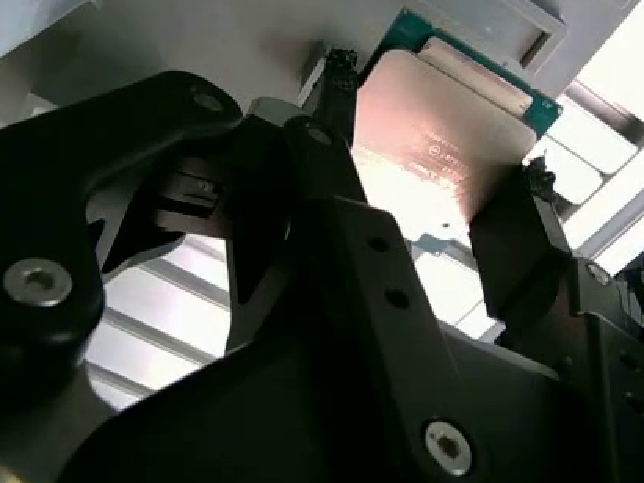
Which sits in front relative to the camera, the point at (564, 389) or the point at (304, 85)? the point at (564, 389)
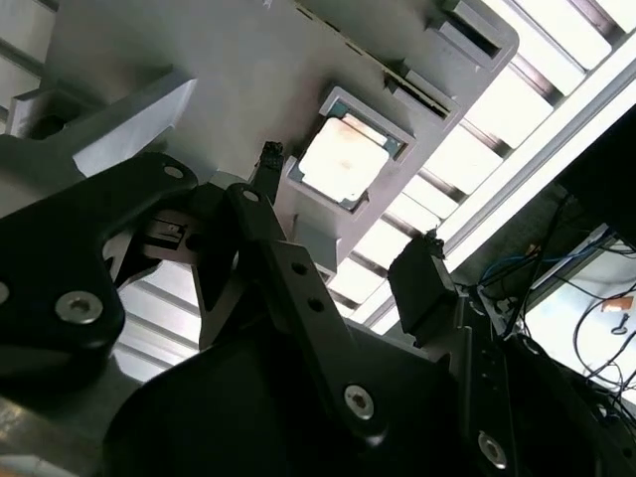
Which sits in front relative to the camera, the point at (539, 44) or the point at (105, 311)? the point at (105, 311)
